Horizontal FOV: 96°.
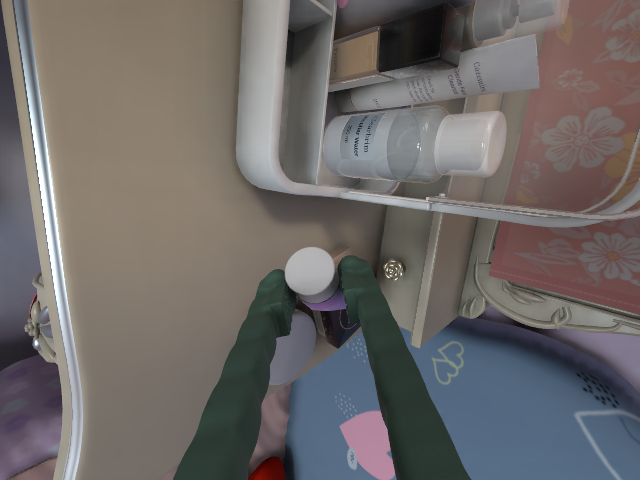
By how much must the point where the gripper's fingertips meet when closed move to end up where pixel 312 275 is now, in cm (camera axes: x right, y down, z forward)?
(-0.2, -0.7, -1.8)

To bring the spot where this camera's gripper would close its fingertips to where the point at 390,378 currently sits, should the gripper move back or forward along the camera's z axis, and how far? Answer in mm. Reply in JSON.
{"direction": "back", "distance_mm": 94}

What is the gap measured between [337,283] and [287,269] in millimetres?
29

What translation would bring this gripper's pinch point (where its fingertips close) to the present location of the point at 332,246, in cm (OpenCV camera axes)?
(1.7, -1.8, 16.9)

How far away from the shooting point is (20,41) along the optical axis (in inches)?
5.73

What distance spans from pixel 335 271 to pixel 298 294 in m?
0.023

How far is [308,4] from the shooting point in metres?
0.201

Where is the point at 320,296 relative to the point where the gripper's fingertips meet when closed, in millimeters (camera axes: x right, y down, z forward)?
(2, 4, -18)

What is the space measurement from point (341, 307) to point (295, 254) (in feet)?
0.203

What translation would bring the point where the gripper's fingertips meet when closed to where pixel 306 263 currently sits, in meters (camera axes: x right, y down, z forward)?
(-0.005, -0.013, -0.015)

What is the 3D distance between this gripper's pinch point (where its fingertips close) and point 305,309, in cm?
16.7

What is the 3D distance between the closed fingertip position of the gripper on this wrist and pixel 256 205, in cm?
11.4

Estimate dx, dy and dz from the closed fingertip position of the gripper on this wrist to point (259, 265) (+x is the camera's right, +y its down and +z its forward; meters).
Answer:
(-0.055, -0.002, 0.099)

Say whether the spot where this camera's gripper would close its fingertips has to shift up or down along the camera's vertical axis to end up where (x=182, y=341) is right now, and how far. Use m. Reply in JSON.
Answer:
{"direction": "down", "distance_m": 0.055}

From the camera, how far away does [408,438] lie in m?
0.061

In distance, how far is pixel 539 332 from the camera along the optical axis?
1.813ft

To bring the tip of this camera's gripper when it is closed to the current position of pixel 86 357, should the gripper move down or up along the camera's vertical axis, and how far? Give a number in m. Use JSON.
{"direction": "down", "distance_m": 0.050}

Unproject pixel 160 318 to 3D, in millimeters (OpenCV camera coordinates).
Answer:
(-119, 58, 216)

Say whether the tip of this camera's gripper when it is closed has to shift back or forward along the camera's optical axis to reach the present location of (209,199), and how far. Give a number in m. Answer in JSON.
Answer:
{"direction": "forward", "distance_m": 0.052}

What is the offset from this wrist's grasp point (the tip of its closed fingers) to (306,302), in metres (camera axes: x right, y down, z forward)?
(-0.006, 0.010, -0.006)
